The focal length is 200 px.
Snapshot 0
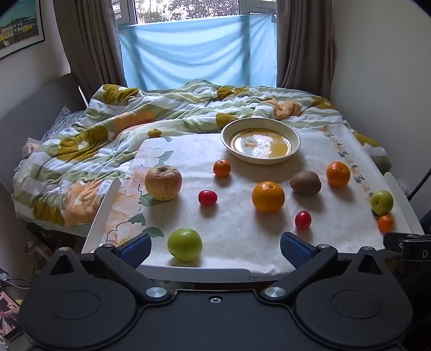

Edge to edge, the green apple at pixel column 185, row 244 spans 5.1 centimeters.
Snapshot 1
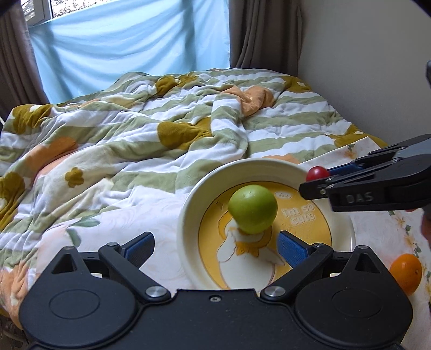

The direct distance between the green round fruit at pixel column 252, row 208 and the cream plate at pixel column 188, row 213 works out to 6.7 centimeters.
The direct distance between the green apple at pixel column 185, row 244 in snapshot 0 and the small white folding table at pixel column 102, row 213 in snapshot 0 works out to 18.5 centimeters.
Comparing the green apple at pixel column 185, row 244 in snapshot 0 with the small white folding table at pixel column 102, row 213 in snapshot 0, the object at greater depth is the small white folding table.
